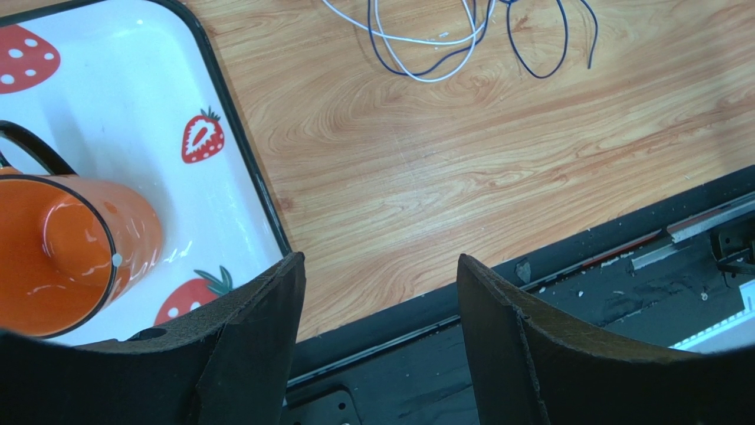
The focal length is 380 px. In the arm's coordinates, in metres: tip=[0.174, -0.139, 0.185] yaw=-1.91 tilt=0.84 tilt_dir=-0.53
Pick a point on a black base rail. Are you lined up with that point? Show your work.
Black base rail: pixel (620, 292)
Spot straight below the gripper: (337, 227)
Offset right in the image ≈ 0.288 m
Offset up in the image ≈ -0.069 m
Image right, in the arm's axes = (cos(yaw), sin(yaw)) = (cos(-1.91), sin(-1.91)) = (-0.333, -0.943)
Image up, in the arm's axes = (-sin(yaw), cos(yaw)) = (0.943, -0.333)
Move = offset right × image right + offset up × image up = 0.288 × (-0.333, -0.943) + (-0.069) × (0.943, -0.333) = (-0.161, -0.249) m
New position = tip + move = (0.174, -0.139) + (-0.161, -0.249) = (0.013, -0.388) m
Distance to move = √((-0.161)² + (-0.249)²) = 0.297 m
Lined up (within 0.02 m)? 0.297 ≥ 0.02, so no
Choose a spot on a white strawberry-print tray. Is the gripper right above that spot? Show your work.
White strawberry-print tray: pixel (133, 97)
Spot straight below the gripper: (337, 227)
Offset right in the image ≈ -0.152 m
Offset up in the image ≈ 0.097 m
Image right, in the arm's axes = (cos(yaw), sin(yaw)) = (cos(-1.91), sin(-1.91)) = (-0.333, -0.943)
Image up, in the arm's axes = (-sin(yaw), cos(yaw)) = (0.943, -0.333)
Move = offset right × image right + offset up × image up = -0.152 × (-0.333, -0.943) + 0.097 × (0.943, -0.333) = (0.142, 0.111) m
New position = tip + move = (0.174, -0.139) + (0.142, 0.111) = (0.316, -0.028) m
Distance to move = √(0.142² + 0.111²) = 0.180 m
Lined up (within 0.02 m)? 0.180 ≥ 0.02, so no
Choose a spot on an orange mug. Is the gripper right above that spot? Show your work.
Orange mug: pixel (62, 248)
Spot straight below the gripper: (337, 227)
Offset right in the image ≈ -0.198 m
Offset up in the image ≈ -0.014 m
Image right, in the arm's axes = (cos(yaw), sin(yaw)) = (cos(-1.91), sin(-1.91)) = (-0.333, -0.943)
Image up, in the arm's axes = (-sin(yaw), cos(yaw)) = (0.943, -0.333)
Move = offset right × image right + offset up × image up = -0.198 × (-0.333, -0.943) + (-0.014) × (0.943, -0.333) = (0.053, 0.191) m
New position = tip + move = (0.174, -0.139) + (0.053, 0.191) = (0.227, 0.052) m
Distance to move = √(0.053² + 0.191²) = 0.198 m
Lined up (within 0.02 m)? 0.198 ≥ 0.02, so no
